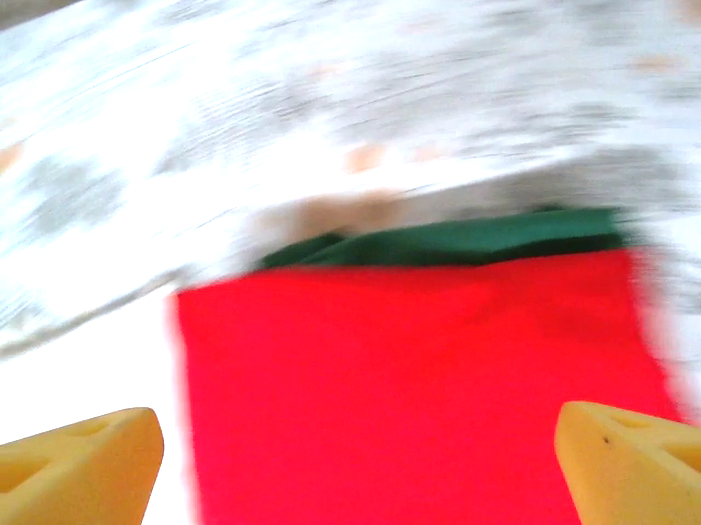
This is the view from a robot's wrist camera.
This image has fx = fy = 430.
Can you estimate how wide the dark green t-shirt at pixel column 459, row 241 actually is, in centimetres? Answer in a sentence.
The dark green t-shirt at pixel column 459, row 241 is roughly 2.5 cm across.
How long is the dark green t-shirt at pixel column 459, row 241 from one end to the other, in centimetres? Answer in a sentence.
The longest side of the dark green t-shirt at pixel column 459, row 241 is approximately 22.8 cm.
